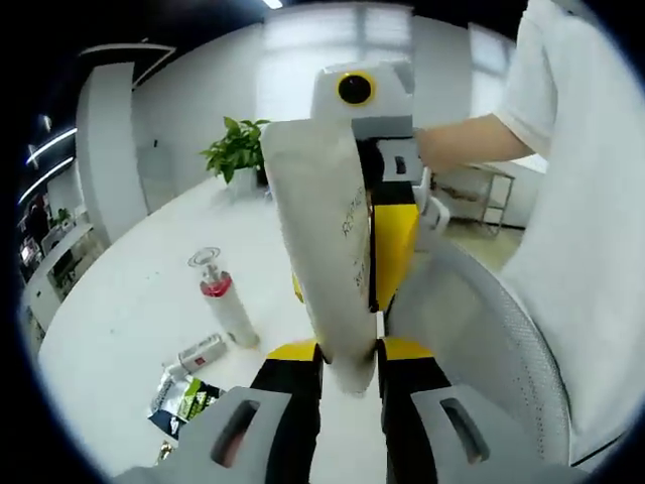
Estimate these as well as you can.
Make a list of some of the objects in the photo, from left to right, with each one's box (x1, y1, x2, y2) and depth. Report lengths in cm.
1. small white tube: [178, 334, 226, 373]; 25.0 cm
2. green potted plant: [200, 117, 269, 185]; 76.8 cm

